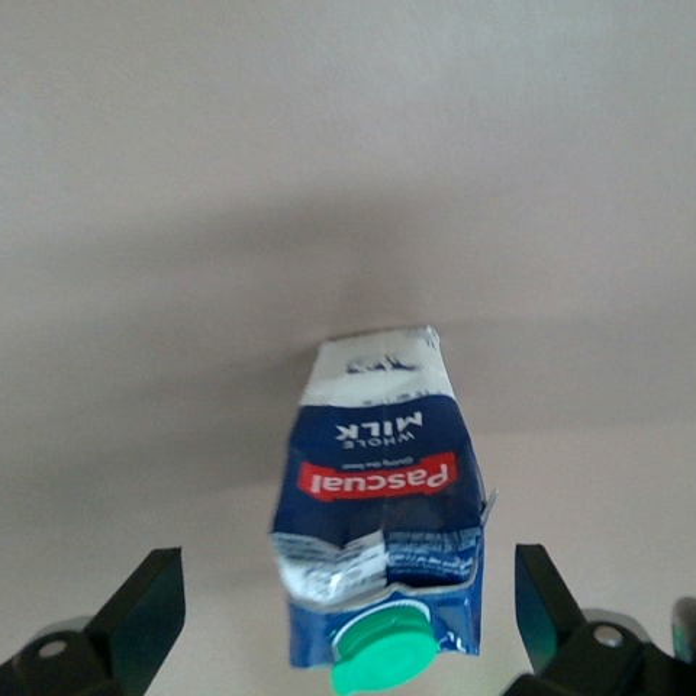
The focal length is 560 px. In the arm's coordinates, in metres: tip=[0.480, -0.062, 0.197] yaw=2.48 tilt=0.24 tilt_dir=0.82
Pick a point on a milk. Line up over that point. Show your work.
Milk: at (380, 495)
Spot straight below the gripper: (349, 554)
Gap right in the picture ≈ 0.009 m
Gap up in the picture ≈ 0.012 m
Picture right, in the arm's axes = (cos(yaw), sin(yaw)) = (cos(2.48), sin(2.48)) = (-0.789, 0.614)
Picture up, in the arm's axes = (-sin(yaw), cos(yaw)) = (-0.614, -0.789)
Move = gap right × picture right + gap up × picture up = 0.009 × (-0.789, 0.614) + 0.012 × (-0.614, -0.789) = (-0.014, -0.004) m
Target = tip + move = (0.480, -0.062) + (-0.014, -0.004) = (0.466, -0.066) m
Length of the move = √((-0.014)² + (-0.004)²) = 0.015 m
Already lined up (within 0.02 m)? 0.015 < 0.02, so yes
